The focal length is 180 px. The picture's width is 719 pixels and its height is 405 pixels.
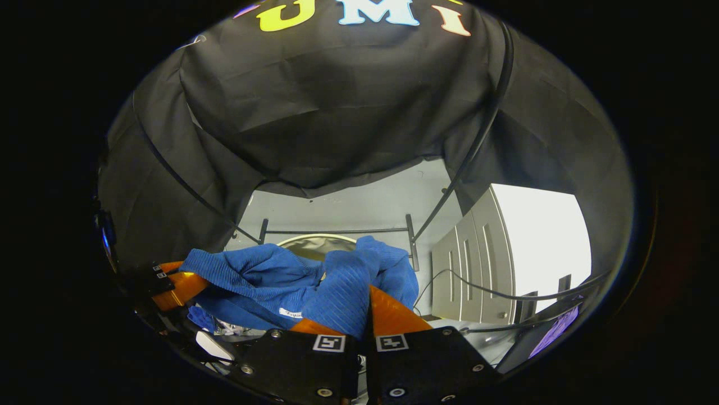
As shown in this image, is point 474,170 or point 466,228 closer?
point 466,228

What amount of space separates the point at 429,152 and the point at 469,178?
0.352 meters

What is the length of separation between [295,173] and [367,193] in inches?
17.91

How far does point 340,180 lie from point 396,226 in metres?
0.455

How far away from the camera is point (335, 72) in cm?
57.5

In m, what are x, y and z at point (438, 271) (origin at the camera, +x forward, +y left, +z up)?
(0.707, -0.355, -0.332)

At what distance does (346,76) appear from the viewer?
1.957 ft

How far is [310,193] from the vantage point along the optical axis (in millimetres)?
1075

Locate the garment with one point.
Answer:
(270, 275)

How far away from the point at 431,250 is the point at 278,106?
1133 millimetres

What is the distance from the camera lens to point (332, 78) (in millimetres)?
598

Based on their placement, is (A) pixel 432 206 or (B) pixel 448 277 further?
(A) pixel 432 206

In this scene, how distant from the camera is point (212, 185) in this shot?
2.522 feet

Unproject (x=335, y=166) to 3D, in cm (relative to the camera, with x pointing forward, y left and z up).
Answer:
(100.5, 13.7, 26.0)

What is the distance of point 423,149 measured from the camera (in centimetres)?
111.6

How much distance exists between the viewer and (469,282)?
43.5 cm

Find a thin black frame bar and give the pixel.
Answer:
(337, 232)

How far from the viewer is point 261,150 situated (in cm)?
86.8
